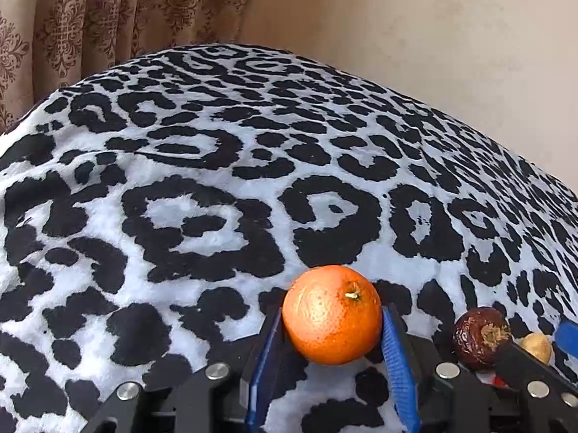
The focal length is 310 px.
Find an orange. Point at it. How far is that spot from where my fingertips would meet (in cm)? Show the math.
Where the fingertips would meet: at (331, 314), depth ≈ 13.1 cm
Orange: at (331, 306), depth ≈ 10.4 cm
Forward = object depth − fingertip depth = 10.4 − 13.1 = -2.7 cm
Right of the fingertips ≈ 0.0 cm
Down from the fingertips ≈ -1.0 cm
Total distance = √(forward² + right² + down²) = √((-2.7)² + 0.0² + (-1.0)²) = 2.9 cm
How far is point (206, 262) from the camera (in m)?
0.149
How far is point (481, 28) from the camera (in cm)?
68.9
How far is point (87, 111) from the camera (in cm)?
17.1
